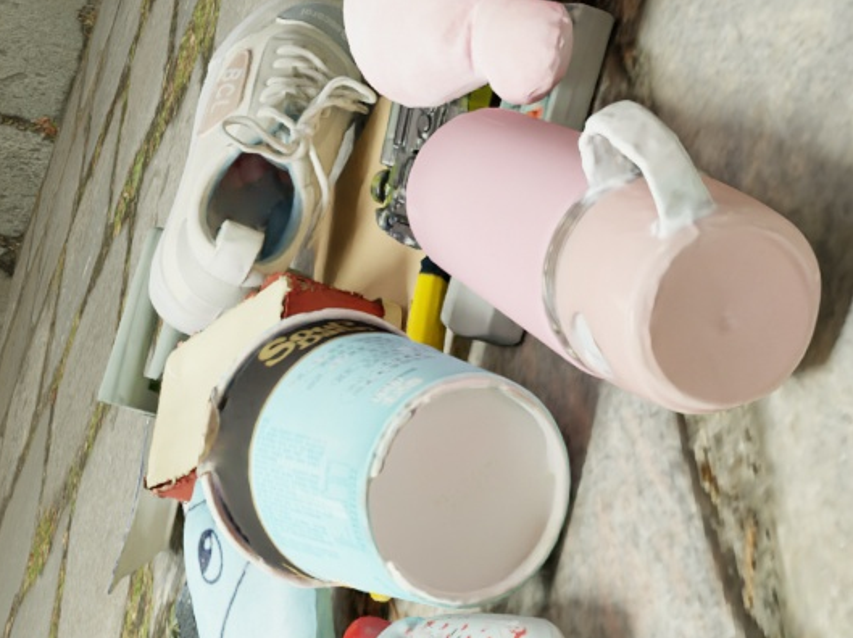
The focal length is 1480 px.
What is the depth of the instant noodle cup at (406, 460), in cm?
53.3
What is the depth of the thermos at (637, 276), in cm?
45.7
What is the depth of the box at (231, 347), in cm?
72.9
